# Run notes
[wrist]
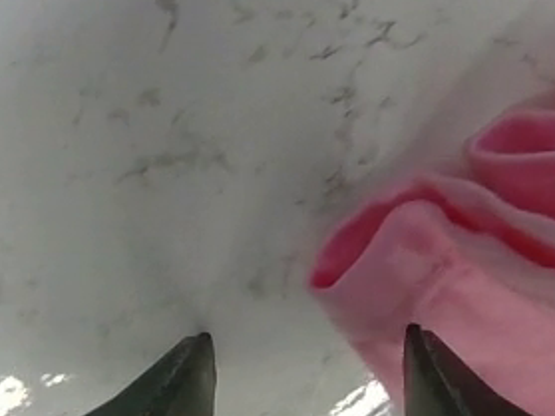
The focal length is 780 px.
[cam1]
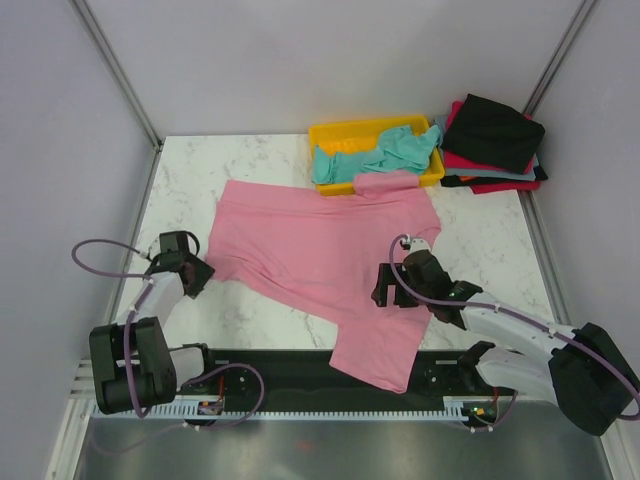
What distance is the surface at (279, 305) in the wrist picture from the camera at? ~6.0 in.
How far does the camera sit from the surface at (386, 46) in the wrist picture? ~5.5 in.
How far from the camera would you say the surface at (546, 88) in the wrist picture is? ~5.8 in.
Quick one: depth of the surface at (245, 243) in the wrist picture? ~5.7 in.
